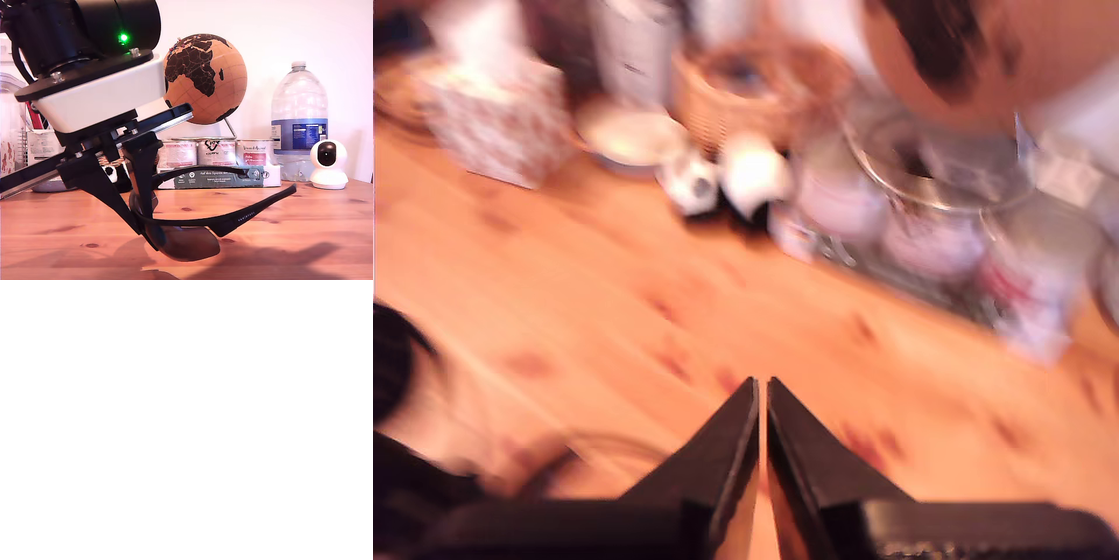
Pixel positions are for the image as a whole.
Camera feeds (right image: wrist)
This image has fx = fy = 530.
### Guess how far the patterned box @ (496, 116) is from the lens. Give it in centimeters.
Approx. 61.2 cm.

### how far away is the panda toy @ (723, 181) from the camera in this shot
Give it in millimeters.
Approx. 624 mm.

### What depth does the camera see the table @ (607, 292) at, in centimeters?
Approx. 55.9 cm.

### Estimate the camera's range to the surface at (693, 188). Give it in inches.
Approx. 24.6 in.

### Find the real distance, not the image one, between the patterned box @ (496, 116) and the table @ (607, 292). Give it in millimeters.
Approx. 251 mm.

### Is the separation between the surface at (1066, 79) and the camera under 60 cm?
Yes.

